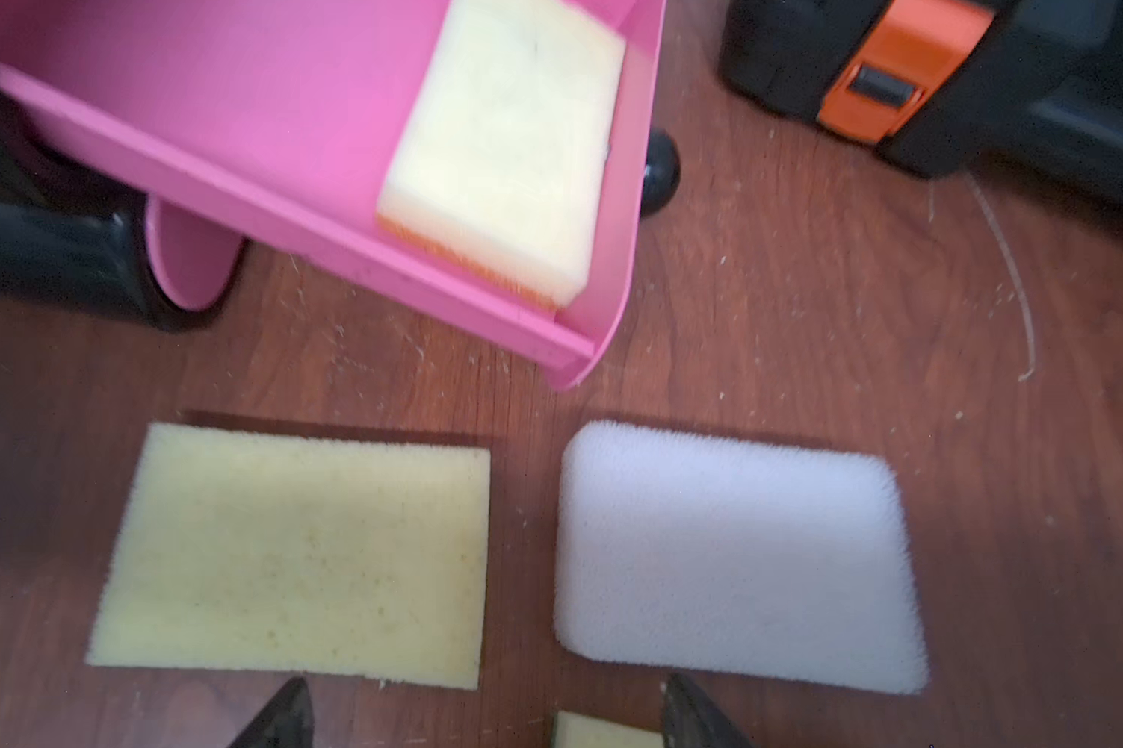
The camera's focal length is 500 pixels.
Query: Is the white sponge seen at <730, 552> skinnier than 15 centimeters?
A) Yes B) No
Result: A
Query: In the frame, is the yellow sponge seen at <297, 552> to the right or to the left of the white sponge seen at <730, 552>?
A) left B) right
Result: A
